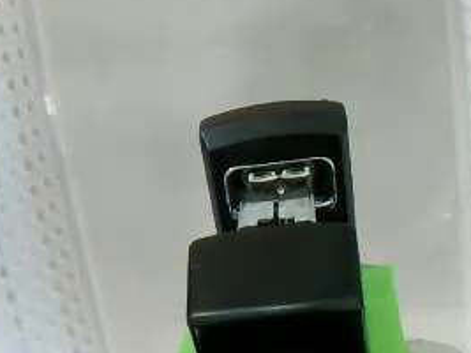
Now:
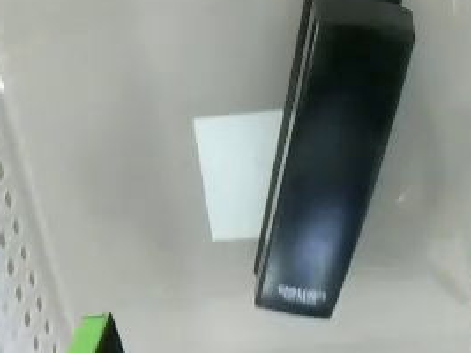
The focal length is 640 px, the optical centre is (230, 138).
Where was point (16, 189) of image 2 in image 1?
[60, 198]
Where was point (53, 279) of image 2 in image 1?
[87, 277]
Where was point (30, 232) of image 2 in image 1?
[70, 234]
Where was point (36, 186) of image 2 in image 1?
[76, 195]
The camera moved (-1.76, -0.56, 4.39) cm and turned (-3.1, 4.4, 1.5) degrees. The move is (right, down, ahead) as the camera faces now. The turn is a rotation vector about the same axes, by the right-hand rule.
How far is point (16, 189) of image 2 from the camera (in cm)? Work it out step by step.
Same point in image 1: (60, 198)
Lens distortion: too large to triangulate
Estimated depth ≈ 24.6 cm
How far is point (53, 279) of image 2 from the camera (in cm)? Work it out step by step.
Same point in image 1: (87, 277)
Lens distortion: too large to triangulate
Estimated depth ≈ 26.4 cm
